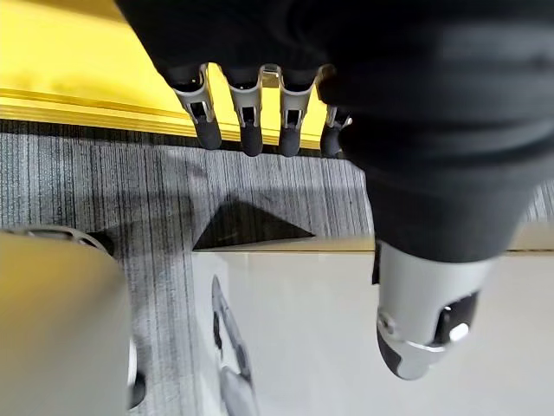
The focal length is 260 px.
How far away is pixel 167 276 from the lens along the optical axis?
53.3 cm

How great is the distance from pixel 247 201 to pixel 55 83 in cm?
39.5

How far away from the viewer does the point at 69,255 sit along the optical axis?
0.456 feet

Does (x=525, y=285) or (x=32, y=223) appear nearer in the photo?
(x=525, y=285)

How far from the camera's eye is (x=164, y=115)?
0.39 metres

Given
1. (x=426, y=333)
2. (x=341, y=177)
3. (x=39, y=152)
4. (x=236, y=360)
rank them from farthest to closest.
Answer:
(x=341, y=177), (x=39, y=152), (x=236, y=360), (x=426, y=333)

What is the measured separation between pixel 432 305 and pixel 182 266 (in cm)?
55.4

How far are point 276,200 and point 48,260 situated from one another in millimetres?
565

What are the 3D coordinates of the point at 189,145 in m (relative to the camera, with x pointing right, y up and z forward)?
(-0.223, 0.154, 0.594)

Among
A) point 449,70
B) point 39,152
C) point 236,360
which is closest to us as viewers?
point 449,70

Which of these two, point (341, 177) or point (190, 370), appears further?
point (341, 177)

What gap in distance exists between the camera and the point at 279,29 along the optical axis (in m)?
0.06

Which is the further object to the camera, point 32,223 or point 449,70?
point 32,223

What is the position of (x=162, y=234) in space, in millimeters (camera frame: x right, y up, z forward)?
(-260, -45, 542)

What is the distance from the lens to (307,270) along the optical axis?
0.20 meters

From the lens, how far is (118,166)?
521 mm

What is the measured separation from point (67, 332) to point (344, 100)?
0.465 feet

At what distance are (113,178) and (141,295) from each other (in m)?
0.23

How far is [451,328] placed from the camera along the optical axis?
0.234 ft

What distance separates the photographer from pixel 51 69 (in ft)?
1.03

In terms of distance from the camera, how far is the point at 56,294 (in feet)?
0.37

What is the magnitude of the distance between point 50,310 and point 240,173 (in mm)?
554

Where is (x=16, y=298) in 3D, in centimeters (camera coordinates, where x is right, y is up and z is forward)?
(-9.9, -3.1, 9.2)
